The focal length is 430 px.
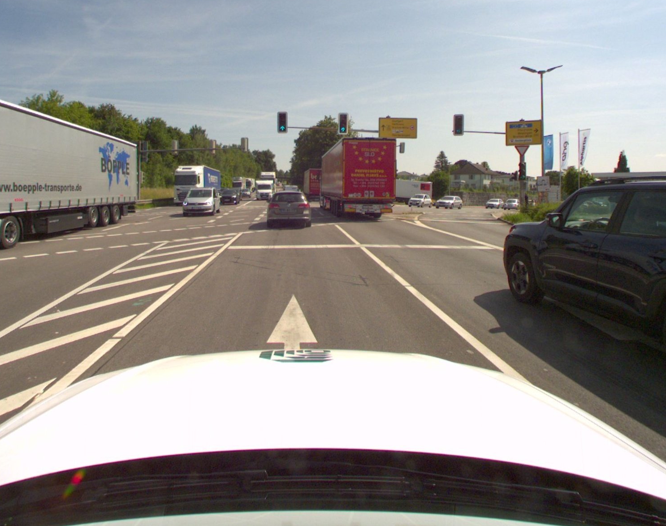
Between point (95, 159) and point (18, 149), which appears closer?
point (18, 149)

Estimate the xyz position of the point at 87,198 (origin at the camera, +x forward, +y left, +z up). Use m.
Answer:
(16.01, 9.67, 2.41)

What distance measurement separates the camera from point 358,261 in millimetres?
9238

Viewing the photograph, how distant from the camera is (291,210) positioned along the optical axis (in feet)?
52.7

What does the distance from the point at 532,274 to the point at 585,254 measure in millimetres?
1210

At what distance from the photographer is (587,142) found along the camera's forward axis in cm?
4255

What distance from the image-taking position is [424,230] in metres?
16.8

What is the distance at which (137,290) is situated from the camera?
255 inches

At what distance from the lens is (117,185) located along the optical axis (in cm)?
1917

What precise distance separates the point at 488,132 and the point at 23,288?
27.5 metres

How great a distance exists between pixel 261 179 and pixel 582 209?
54.4m

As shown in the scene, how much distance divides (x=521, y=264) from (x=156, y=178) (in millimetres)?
78037

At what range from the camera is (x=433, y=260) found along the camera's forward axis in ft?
31.5

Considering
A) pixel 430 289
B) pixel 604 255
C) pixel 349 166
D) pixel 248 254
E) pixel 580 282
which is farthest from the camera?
pixel 349 166

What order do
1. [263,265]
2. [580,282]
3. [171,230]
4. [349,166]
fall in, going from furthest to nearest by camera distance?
1. [349,166]
2. [171,230]
3. [263,265]
4. [580,282]

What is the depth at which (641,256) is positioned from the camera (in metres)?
4.27

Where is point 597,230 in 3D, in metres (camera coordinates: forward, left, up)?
(4.92, -2.76, 0.38)

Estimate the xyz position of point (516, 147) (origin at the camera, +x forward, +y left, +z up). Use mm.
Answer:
(27848, -11465, 7243)

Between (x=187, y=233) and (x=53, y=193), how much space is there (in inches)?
180

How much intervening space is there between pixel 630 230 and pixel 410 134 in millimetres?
24592

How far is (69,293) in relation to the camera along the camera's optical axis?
6.42 m

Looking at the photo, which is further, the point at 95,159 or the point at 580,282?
the point at 95,159

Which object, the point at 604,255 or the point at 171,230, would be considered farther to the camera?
the point at 171,230
